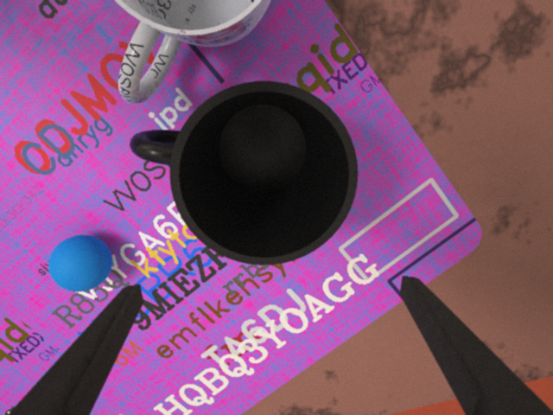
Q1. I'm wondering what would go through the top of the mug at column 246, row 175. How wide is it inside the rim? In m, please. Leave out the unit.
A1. 0.077

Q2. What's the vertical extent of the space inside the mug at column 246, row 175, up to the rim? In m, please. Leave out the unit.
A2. 0.093

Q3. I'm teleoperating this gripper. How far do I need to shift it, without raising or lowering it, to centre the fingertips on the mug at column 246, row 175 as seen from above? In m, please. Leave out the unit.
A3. 0.011

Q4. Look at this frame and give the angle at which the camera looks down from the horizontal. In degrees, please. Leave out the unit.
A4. 72

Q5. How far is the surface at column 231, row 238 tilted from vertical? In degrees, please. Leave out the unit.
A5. 5

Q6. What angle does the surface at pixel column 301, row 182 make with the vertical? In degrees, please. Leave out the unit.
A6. 5

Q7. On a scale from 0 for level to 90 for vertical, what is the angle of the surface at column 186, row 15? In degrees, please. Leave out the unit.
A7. 0

